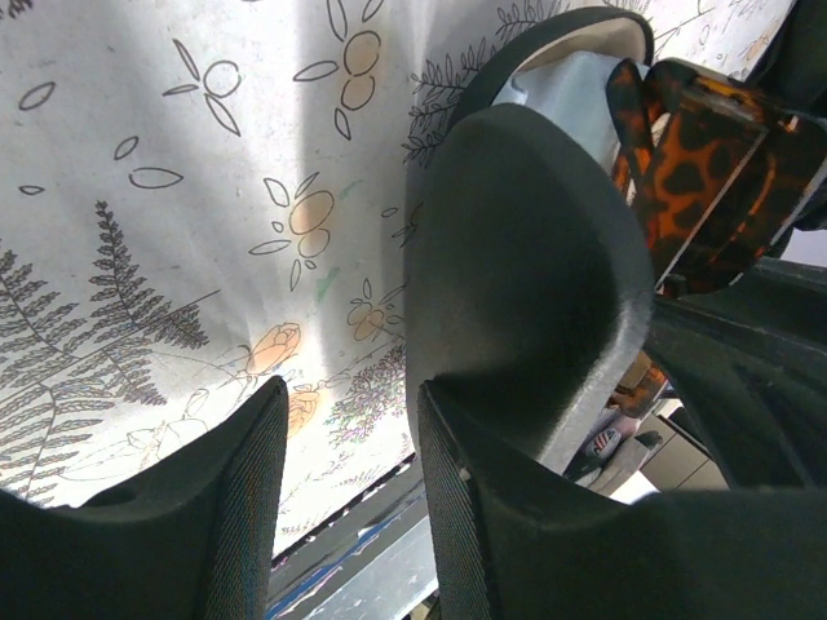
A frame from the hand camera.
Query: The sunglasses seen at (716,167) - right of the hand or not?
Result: Yes.
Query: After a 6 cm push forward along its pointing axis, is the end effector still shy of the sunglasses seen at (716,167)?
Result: No.
